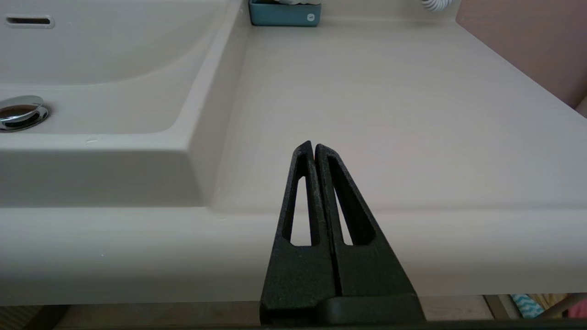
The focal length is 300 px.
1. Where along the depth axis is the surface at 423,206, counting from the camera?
24.3 centimetres
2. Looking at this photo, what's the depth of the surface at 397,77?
39.5 centimetres
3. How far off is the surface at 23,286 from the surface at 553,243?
39.6 centimetres
